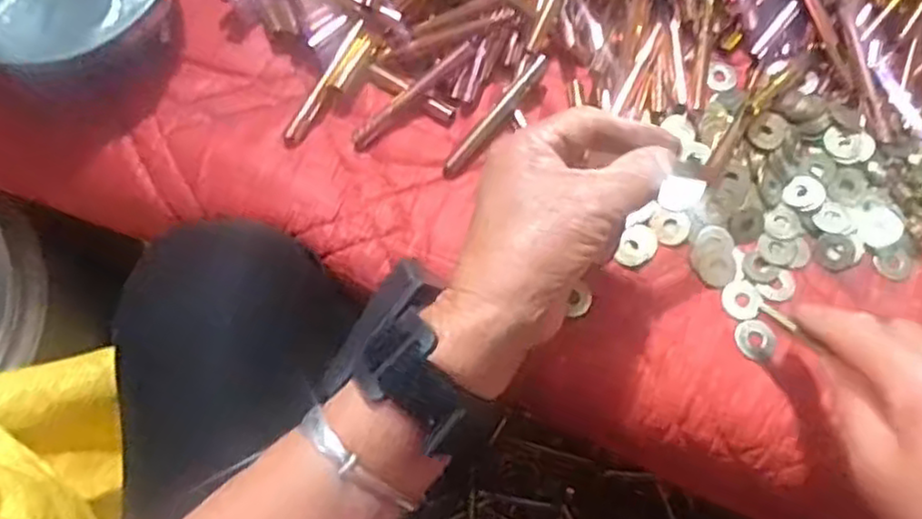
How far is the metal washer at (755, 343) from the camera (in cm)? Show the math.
Endpoints: (756, 319), (756, 362)
True size ~ 2.4 cm
Size in the image = 362 - 319 = 43 px
Focal length ~ 710 px
Depth = focal length * true size / size in the image = 710 * 2.4 / 43 = 39.6 cm
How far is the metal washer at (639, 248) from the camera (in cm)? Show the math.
Endpoints: (618, 246), (658, 246)
True size ~ 2.3 cm
Size in the image = 658 - 618 = 40 px
Depth = focal length * true size / size in the image = 710 * 2.3 / 40 = 40.8 cm
